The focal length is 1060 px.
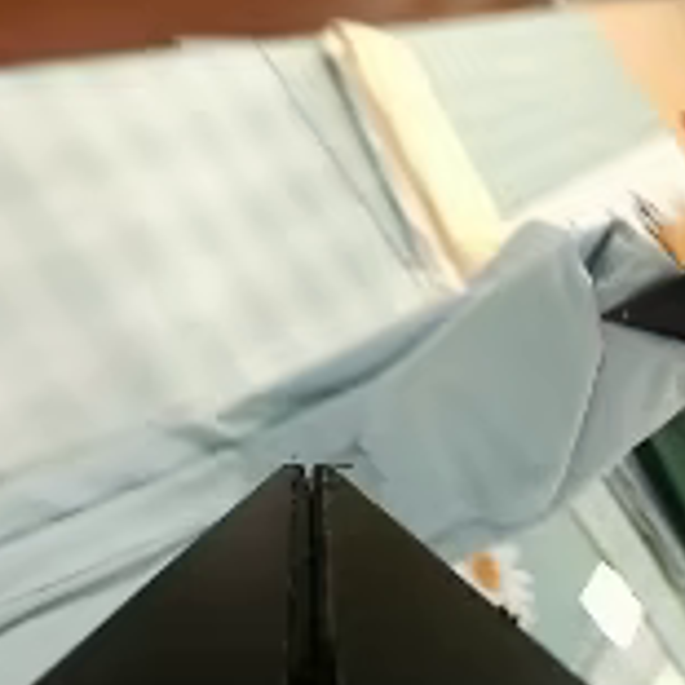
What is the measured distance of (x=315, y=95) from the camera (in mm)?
1025

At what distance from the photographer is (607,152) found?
4.714 ft

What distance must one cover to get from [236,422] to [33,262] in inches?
6.79

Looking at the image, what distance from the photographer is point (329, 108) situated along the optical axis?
1029mm

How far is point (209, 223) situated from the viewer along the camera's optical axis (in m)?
0.82

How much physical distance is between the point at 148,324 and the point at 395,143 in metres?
0.42

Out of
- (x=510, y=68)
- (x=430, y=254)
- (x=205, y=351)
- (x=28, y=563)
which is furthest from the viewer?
(x=510, y=68)

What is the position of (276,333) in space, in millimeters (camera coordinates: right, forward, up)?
(-51, 810, 7)

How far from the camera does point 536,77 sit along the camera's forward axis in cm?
140.5

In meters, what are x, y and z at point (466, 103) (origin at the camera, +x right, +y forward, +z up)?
(0.141, 1.209, 0.272)

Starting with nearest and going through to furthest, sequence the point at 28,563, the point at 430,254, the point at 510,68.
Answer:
the point at 28,563 < the point at 430,254 < the point at 510,68

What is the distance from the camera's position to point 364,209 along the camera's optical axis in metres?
0.98

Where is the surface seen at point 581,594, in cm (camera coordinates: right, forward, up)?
(21.0, 93.7, -22.2)

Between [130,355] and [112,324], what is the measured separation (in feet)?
0.08

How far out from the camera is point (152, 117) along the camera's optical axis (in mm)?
833

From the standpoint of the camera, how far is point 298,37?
1070 millimetres

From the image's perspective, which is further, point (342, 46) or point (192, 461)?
point (342, 46)

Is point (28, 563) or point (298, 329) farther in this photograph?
point (298, 329)

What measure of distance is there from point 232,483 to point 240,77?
41.7 cm

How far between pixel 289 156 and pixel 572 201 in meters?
0.46

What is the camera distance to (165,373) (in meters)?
0.71

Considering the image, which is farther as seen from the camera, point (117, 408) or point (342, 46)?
point (342, 46)

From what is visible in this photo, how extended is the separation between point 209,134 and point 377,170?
0.21 m
